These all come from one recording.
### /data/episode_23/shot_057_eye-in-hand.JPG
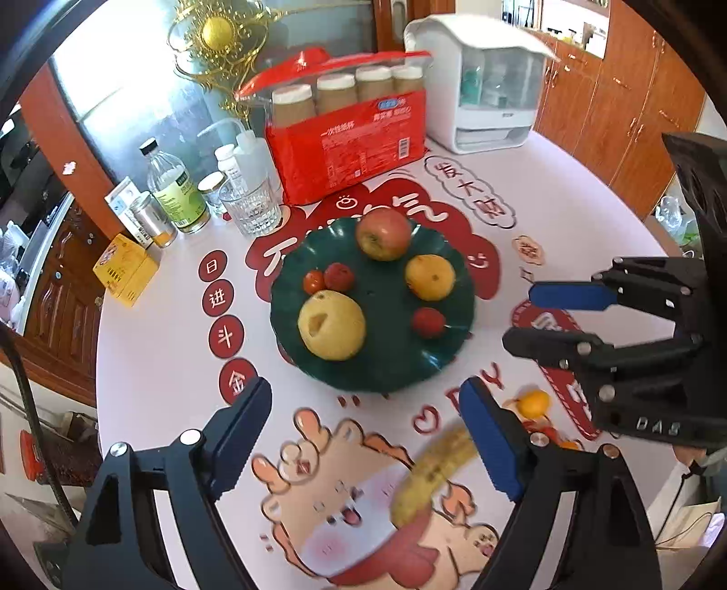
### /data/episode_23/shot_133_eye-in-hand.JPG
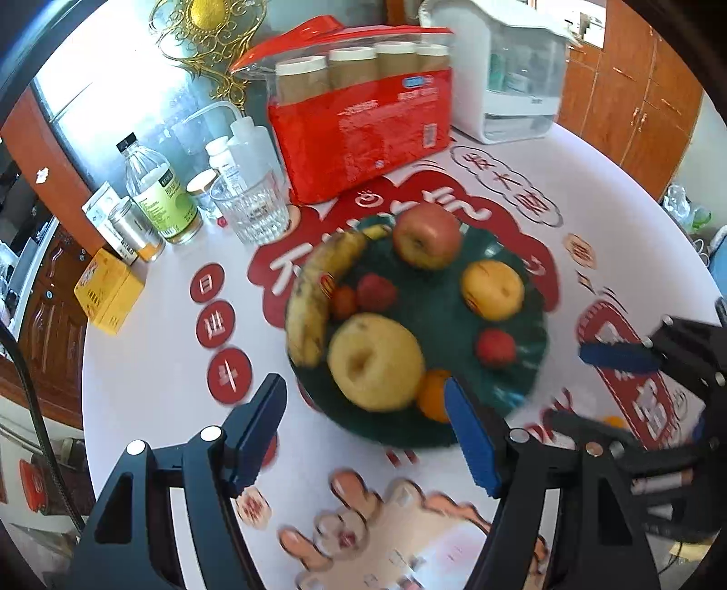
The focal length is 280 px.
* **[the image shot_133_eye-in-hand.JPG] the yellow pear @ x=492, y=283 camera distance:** 21.1 cm
